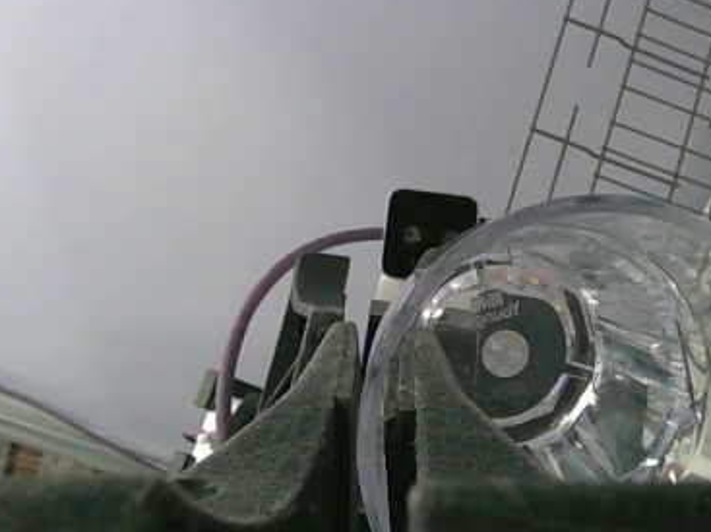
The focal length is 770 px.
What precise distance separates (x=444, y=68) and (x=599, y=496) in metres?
0.839

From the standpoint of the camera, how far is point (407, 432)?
9.2cm

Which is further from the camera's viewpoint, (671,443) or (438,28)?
(438,28)

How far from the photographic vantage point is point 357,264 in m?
0.920

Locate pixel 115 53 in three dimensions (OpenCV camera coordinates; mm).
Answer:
(-262, -234, 852)

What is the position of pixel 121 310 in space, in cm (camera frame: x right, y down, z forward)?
(-27.5, 5.2, 92.8)

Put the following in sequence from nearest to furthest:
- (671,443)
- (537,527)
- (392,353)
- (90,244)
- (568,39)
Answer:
(537,527) → (392,353) → (671,443) → (568,39) → (90,244)

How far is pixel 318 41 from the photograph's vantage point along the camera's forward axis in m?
0.836

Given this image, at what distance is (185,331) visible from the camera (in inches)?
36.69

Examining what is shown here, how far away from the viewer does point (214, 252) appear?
90.2cm

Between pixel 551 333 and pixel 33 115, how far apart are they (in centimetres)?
80.5

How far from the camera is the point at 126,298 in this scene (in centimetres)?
92.4

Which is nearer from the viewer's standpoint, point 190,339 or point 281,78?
point 281,78

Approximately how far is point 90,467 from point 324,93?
53.2cm

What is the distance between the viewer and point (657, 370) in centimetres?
20.2

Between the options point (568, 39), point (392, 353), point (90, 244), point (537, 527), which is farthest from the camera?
point (90, 244)

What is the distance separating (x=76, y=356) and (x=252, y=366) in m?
0.213

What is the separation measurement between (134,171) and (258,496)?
0.855 m

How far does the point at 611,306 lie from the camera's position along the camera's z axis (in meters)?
0.205

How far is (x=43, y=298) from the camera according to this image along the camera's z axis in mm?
928

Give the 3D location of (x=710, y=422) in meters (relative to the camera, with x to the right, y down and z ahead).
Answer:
(0.094, 0.042, 0.195)

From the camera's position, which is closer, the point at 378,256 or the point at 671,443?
the point at 671,443

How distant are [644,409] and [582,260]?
44mm
